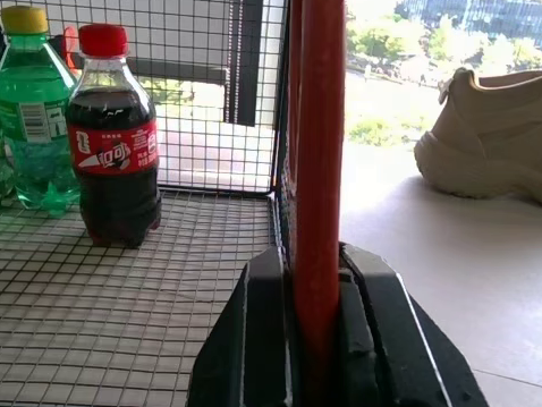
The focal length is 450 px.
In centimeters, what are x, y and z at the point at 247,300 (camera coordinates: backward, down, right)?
(-7.0, 1.5, -0.4)

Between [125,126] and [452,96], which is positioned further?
[452,96]

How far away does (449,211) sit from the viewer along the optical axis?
45.0 centimetres

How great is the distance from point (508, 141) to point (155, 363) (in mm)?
382

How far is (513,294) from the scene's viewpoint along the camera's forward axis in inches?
13.10

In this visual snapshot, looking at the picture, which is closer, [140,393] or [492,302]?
[140,393]

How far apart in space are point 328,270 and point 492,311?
296 mm

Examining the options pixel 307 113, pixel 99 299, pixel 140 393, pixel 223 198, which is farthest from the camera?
pixel 223 198

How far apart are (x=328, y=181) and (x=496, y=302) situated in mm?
311

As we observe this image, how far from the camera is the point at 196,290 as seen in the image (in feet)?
0.975

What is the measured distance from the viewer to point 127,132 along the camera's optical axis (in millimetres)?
291

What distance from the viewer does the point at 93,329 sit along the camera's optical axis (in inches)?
10.06

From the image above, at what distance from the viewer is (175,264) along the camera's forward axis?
12.67 inches

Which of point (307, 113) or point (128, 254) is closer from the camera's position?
point (307, 113)

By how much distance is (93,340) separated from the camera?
0.814 ft

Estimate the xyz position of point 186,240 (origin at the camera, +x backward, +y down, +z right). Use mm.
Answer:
(-352, 30, -66)

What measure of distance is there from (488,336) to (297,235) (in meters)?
0.275

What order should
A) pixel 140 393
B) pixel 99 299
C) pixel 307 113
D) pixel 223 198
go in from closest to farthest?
1. pixel 307 113
2. pixel 140 393
3. pixel 99 299
4. pixel 223 198

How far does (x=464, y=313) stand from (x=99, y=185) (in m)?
0.265

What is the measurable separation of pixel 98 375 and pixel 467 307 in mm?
246

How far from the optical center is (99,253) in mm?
325

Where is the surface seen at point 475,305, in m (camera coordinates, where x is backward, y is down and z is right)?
(-0.317, 0.073, 0.145)

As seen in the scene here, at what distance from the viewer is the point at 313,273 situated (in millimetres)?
64
